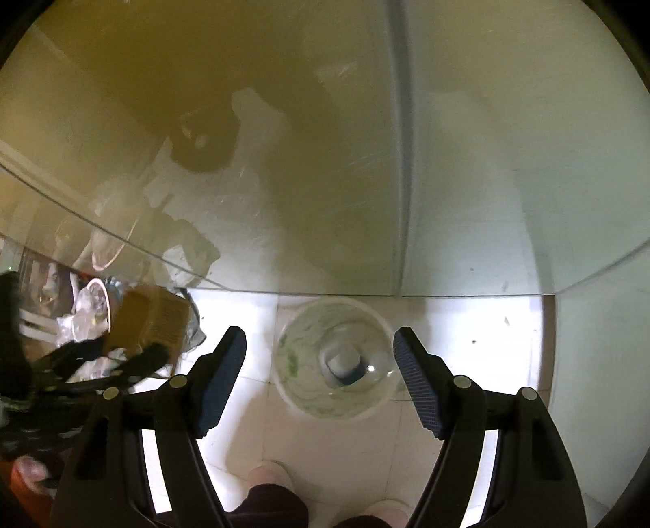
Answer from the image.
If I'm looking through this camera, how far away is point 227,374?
8.4cm.

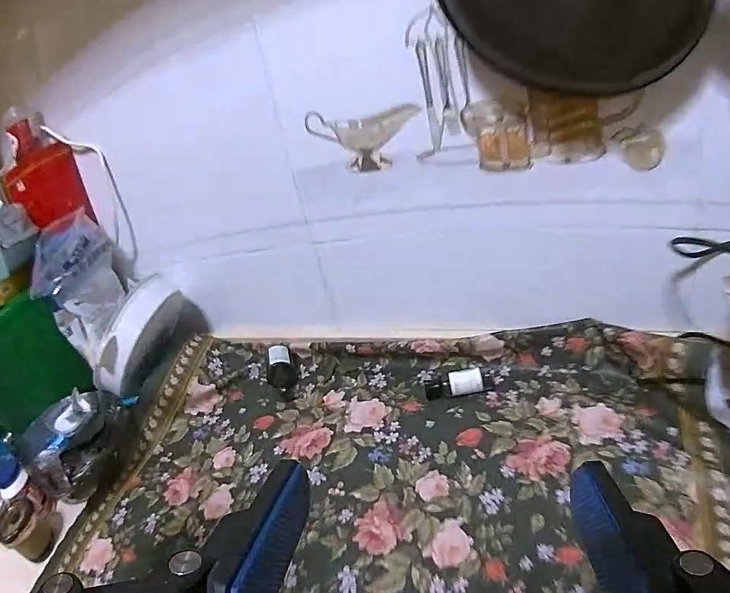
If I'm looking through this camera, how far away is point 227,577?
6.9cm.

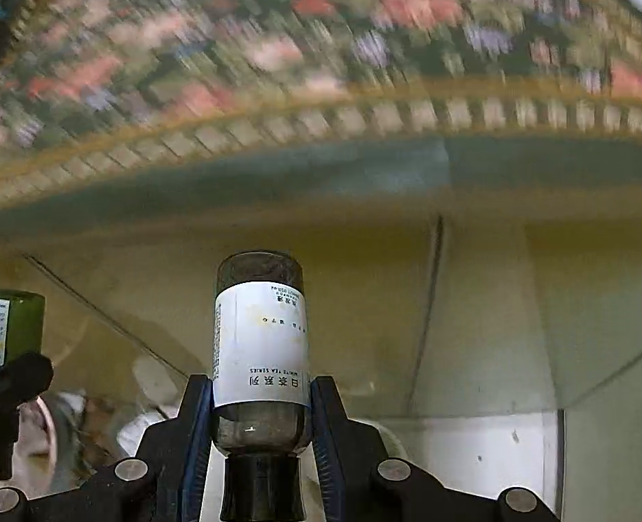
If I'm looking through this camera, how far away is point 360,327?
38.4cm.

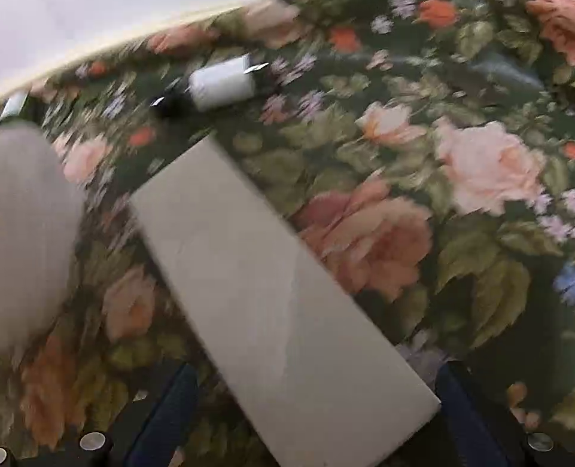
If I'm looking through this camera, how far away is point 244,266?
14.5cm.

